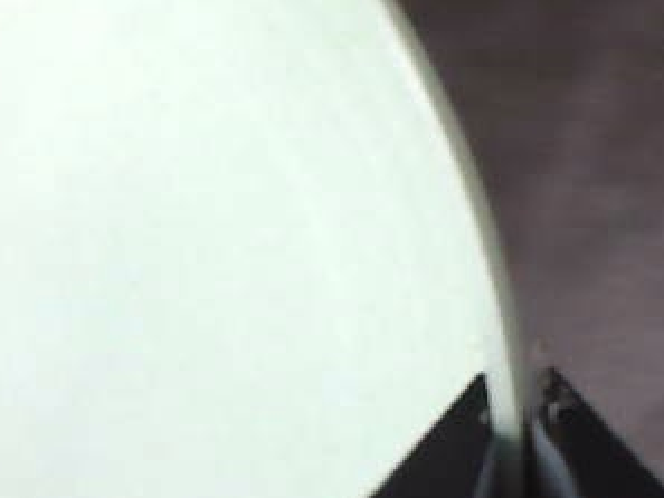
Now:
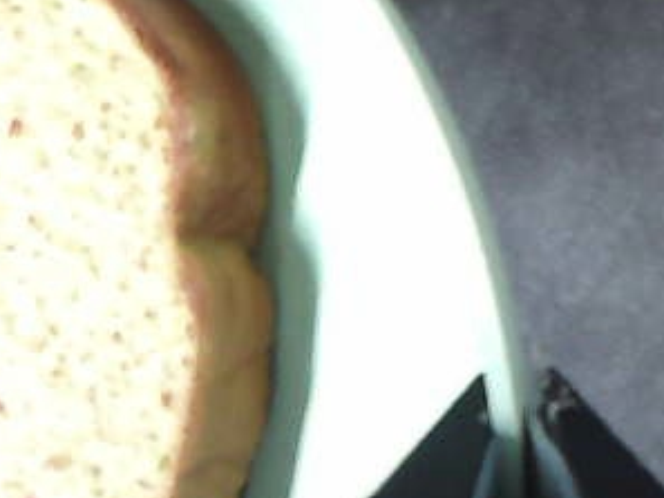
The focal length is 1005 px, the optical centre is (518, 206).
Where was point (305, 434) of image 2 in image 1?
out of view
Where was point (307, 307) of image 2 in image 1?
out of view
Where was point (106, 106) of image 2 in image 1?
out of view
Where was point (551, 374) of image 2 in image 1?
on the gripper
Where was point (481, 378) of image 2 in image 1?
on the gripper
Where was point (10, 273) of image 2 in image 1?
out of view
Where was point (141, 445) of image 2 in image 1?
out of view
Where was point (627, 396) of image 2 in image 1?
out of view
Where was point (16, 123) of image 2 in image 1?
out of view
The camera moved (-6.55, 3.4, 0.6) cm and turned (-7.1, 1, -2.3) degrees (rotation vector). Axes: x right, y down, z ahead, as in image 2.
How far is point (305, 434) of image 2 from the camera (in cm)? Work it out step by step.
Match in image 1: out of view, so can't triangulate
Depth ≈ 16.5 cm
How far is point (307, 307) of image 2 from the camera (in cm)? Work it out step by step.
Match in image 1: out of view, so can't triangulate
Depth ≈ 16.4 cm
